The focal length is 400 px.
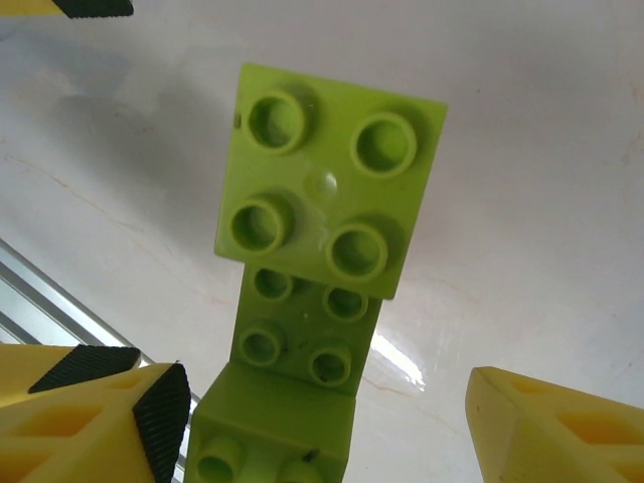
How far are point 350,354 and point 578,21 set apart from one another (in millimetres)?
160

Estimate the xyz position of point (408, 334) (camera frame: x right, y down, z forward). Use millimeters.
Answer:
(44, 47, 198)

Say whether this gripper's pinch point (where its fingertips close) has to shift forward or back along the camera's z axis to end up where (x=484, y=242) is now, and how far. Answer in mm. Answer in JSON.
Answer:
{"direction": "forward", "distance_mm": 87}

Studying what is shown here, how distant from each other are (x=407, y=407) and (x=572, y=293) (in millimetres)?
99

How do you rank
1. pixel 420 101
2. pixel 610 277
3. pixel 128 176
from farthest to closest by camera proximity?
pixel 128 176
pixel 610 277
pixel 420 101

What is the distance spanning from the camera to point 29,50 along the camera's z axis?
0.641 ft

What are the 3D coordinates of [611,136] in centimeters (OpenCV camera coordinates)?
(12.0, -4.3, 16.2)

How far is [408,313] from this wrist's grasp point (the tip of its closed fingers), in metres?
0.110

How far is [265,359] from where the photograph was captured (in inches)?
3.56

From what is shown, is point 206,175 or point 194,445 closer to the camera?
point 194,445

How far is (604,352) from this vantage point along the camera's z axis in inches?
7.23

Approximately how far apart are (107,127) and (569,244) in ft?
0.746

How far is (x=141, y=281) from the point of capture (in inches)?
8.54

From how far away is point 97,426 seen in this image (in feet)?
0.211

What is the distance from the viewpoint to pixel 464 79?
166mm

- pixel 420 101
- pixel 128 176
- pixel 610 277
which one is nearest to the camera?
pixel 420 101

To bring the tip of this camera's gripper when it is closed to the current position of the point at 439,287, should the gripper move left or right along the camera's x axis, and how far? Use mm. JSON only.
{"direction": "right", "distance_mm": 56}

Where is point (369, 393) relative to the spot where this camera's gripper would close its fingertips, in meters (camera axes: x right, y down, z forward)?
(0.025, 0.047, 0.116)

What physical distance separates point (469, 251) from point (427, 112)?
128 mm

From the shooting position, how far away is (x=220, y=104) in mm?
186

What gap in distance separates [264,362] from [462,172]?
0.128 metres

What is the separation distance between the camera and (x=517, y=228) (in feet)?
0.580

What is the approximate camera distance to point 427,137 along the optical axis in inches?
2.75

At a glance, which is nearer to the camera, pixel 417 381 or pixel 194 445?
pixel 194 445

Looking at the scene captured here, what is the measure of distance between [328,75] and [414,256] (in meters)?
0.091

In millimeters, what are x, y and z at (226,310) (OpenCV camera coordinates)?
(-50, 37, 212)

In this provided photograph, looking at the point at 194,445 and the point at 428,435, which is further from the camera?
the point at 428,435
